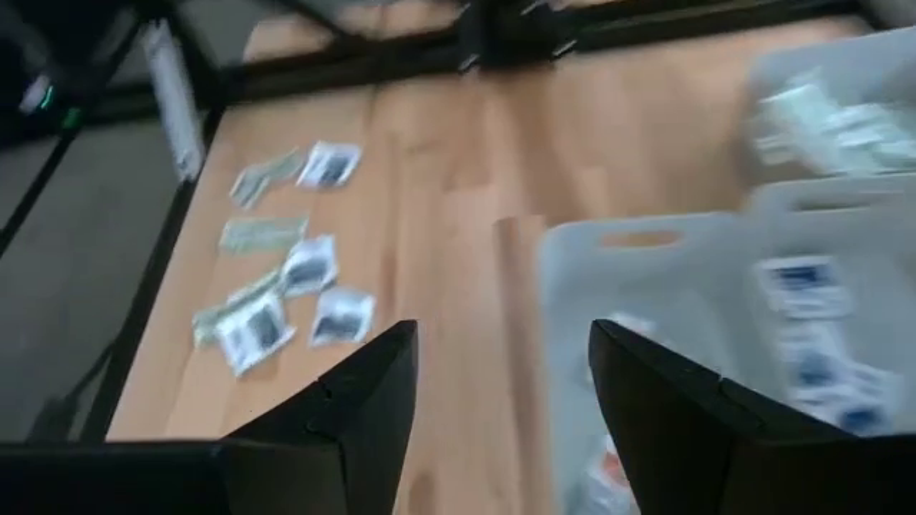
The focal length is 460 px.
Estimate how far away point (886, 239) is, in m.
0.331
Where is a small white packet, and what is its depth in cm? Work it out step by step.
Position in the image: (345, 309)
Edge pixels: (339, 340), (347, 288)
Size in pixels = √((347 − 339)² + (340 − 288)²) = 53 px
Real size ≈ 4.6 cm
Depth = focal length × real size / size in pixels = 460 × 4.6 / 53 = 39.9 cm
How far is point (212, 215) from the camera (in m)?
0.473
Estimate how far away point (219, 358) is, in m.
0.379
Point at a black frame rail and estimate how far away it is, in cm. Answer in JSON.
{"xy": [507, 33], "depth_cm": 51.9}
